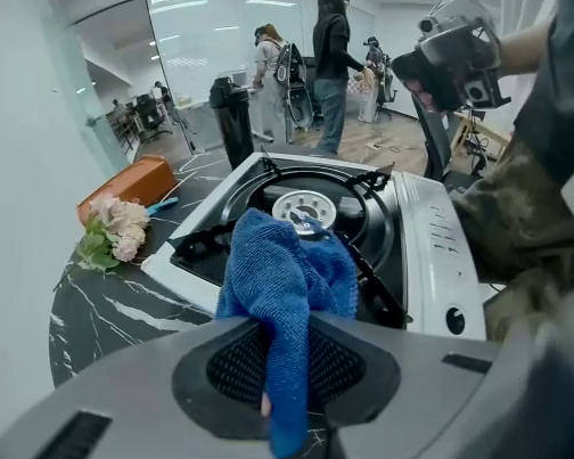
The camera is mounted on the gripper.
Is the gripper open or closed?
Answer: Closed on something
From the camera, how far is the spot at (287,277), in centimeters? Number only.
Answer: 9.7
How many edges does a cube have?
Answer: Twelve edges
For this image, determine the depth of the surface at (249,199). [centimeters] Number only.
Answer: 19.5
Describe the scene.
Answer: A gripper holds a blue cloth over a white and black gas stove on a dark, marble-patterned surface. Pale flowers, an orange-brown container and a black cylindrical object are near the stove. In the background, people stand in a bright room with a wood-look floor, and another handheld device is visible at the upper right.
Say the depth of the surface at (295,171). [centimeters] Number only.
Answer: 22.6
